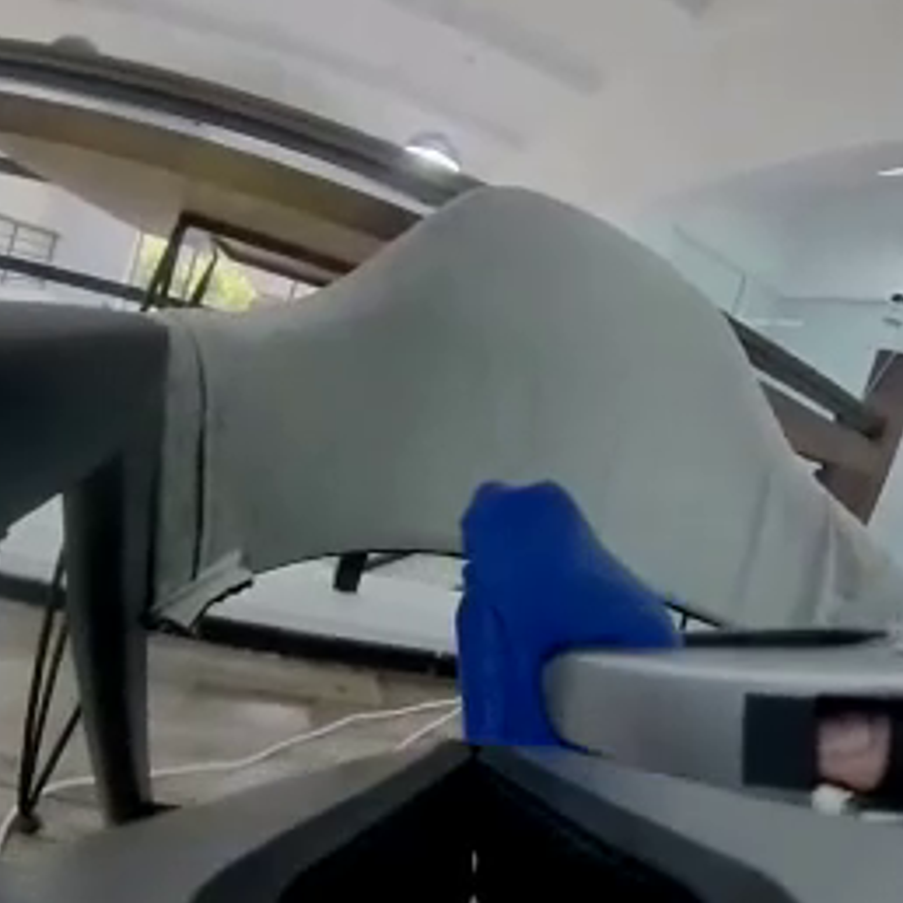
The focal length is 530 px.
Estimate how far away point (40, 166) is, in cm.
32.0
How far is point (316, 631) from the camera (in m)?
1.02
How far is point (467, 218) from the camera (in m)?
0.31
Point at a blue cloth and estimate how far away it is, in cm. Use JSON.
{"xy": [544, 589], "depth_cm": 14.7}
